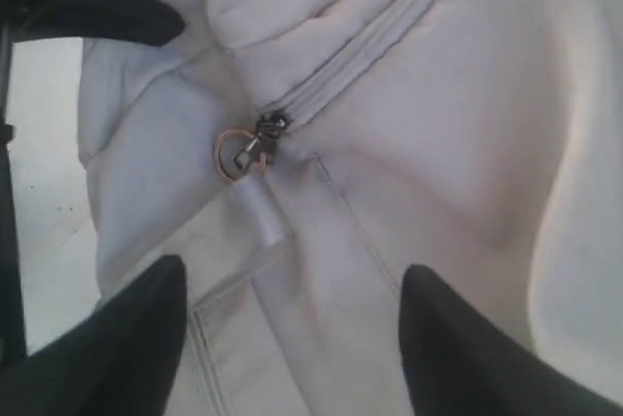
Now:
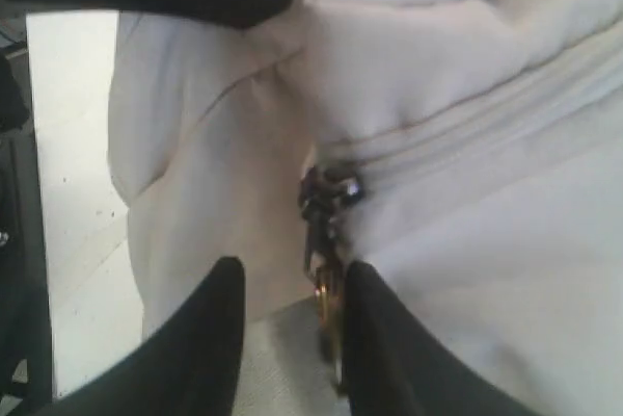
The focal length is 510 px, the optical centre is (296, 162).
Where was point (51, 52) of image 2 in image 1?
[20, 91]
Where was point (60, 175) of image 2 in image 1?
[29, 183]
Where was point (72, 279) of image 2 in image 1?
[39, 260]
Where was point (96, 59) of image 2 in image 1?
[57, 94]
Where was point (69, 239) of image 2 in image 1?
[36, 231]
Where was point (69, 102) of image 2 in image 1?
[35, 128]
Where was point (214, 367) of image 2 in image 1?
on the gripper
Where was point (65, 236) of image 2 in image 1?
[33, 229]
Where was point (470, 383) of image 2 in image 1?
on the gripper
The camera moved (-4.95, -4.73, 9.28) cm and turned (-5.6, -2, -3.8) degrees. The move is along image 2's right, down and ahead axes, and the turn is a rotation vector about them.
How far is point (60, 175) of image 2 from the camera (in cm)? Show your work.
In image 1: (29, 183)
Lens distortion: small
With the camera's turn undone = (29, 183) rotated by (5.6, 2, 3.8) degrees = (52, 116)
Disparity in y = 116 - 175 = -59 px
Pixels from centre = 116 - 162 = -46 px
Depth = (focal length · move down - pixels from centre · move ahead) / disparity = (510 · (-4.73) - (-46) · 9.28) / (-59) = (-2412.3 - (-426.88)) / (-59) = -1985.42 / (-59) = 33.7 cm
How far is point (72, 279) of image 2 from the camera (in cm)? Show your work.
In image 1: (39, 260)
Lens distortion: small
With the camera's turn undone = (39, 260) rotated by (5.6, 2, 3.8) degrees = (60, 192)
Disparity in y = 192 - 279 = -87 px
Pixels from centre = 192 - 162 = 30 px
Depth = (focal length · move down - pixels from centre · move ahead) / disparity = (510 · (-4.73) - 30 · 9.28) / (-87) = (-2412.3 - 278.4) / (-87) = -2690.7 / (-87) = 30.9 cm
